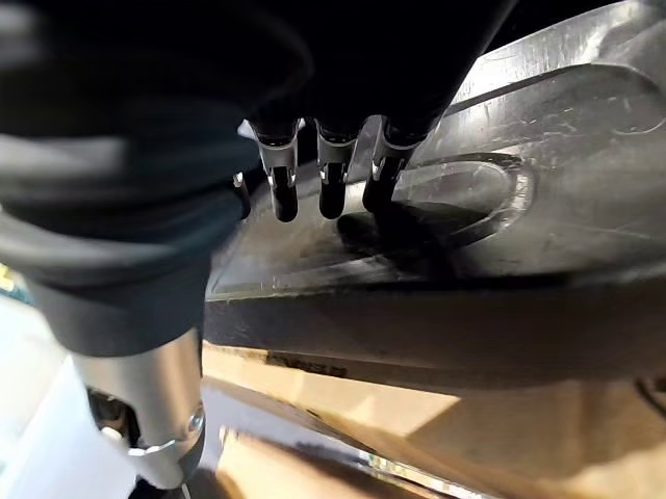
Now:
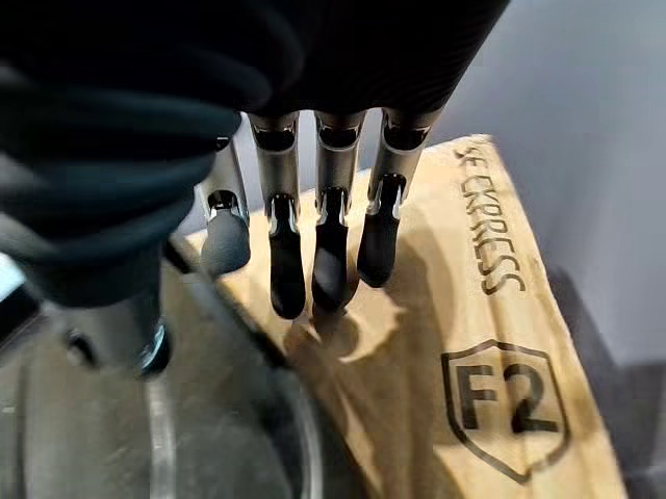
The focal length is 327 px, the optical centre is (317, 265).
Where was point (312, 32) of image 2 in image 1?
on the gripper
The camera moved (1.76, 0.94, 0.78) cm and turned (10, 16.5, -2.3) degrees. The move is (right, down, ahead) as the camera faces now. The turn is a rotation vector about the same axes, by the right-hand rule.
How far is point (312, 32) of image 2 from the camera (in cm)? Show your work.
Match in image 1: it moves with the camera, so can't triangulate
Depth ≈ 6.0 cm
